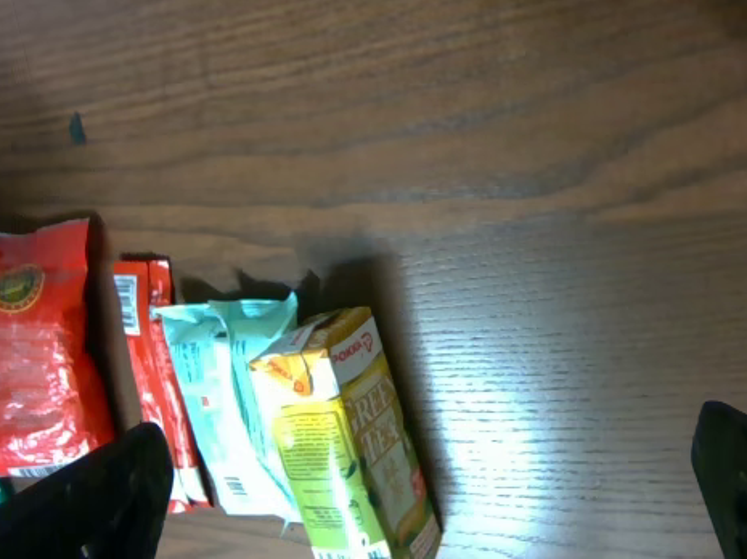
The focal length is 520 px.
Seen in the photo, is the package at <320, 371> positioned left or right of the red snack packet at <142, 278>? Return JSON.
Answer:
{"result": "right"}
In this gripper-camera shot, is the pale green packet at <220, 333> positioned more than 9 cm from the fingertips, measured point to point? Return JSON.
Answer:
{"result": true}
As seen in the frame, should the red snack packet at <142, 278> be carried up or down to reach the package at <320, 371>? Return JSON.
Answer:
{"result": "down"}
